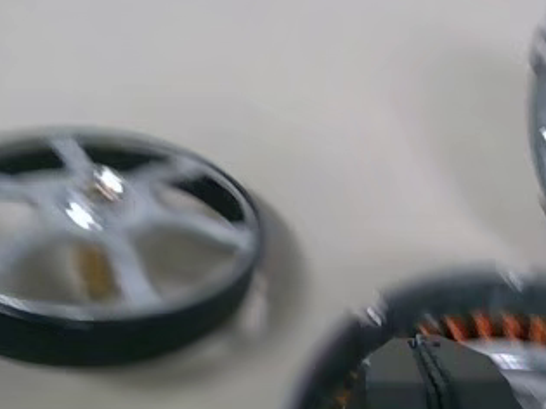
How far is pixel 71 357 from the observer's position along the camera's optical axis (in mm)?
144

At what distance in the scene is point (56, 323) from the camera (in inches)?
5.49

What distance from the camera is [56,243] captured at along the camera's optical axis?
16.3cm

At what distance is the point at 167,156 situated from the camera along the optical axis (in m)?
0.20

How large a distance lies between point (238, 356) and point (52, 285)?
0.176ft

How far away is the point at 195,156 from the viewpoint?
0.661 feet

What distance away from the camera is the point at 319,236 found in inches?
7.86

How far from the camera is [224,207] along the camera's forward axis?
0.19 metres

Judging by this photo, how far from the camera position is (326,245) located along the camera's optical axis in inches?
7.77

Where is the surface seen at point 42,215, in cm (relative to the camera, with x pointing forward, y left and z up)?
(16.3, 5.2, -0.3)

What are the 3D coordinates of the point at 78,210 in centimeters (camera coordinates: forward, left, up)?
(16.6, 4.5, -0.2)

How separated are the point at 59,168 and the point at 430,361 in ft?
0.42

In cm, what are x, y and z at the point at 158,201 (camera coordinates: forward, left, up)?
(18.5, 2.9, 0.0)

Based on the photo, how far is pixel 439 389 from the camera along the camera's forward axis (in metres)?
0.07
